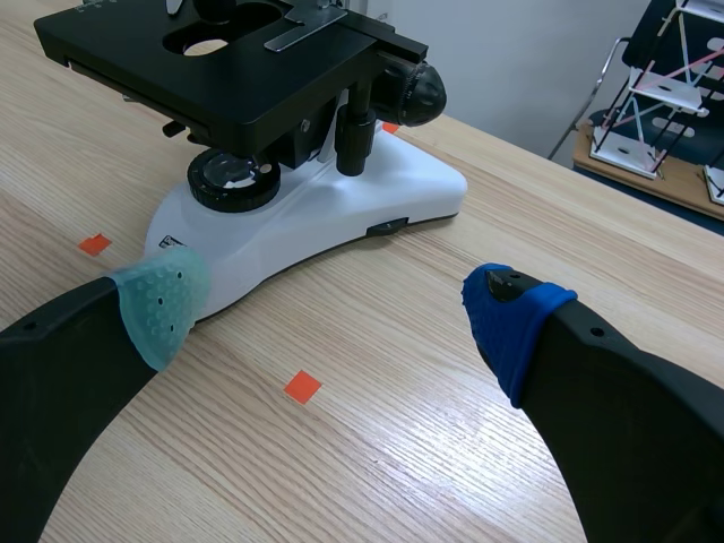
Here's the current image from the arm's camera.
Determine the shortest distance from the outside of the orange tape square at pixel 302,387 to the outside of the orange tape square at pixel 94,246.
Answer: 19.2 cm
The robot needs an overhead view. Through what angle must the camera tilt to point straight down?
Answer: 40 deg
